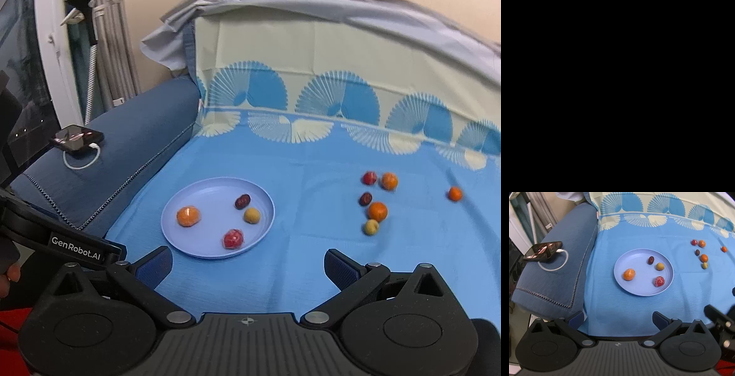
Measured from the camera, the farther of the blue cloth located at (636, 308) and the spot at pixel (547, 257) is the blue cloth located at (636, 308).
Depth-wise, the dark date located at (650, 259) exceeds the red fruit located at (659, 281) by 0.052 m.
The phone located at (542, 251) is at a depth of 0.237 m.
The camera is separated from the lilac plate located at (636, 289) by 0.318 m.
